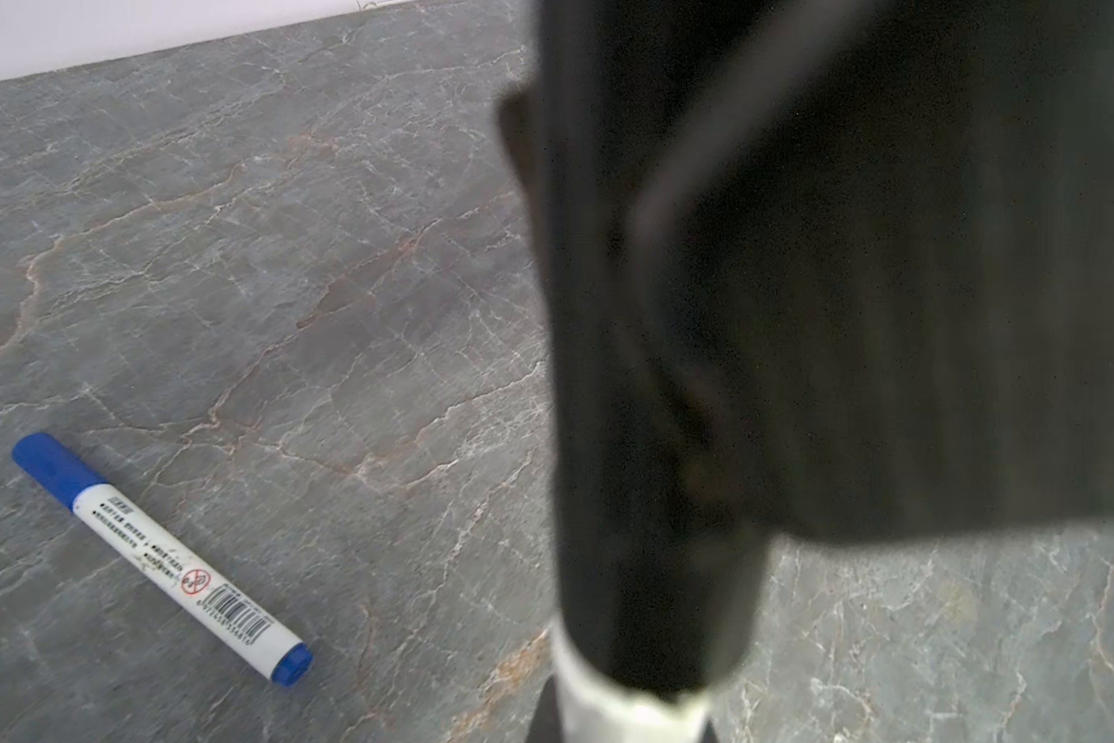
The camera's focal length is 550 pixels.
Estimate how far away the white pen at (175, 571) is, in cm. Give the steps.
Physical size ~ 13.9 cm
Opposite edges: (18, 442), (302, 674)
Size in the image = sqrt((302 - 18)**2 + (674 - 442)**2) = 367 px
Depth = focal length * physical size / size in the image = 550 * 13.9 / 367 = 20.8 cm
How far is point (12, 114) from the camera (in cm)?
29.5
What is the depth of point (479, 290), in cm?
29.5
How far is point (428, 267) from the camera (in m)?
0.296
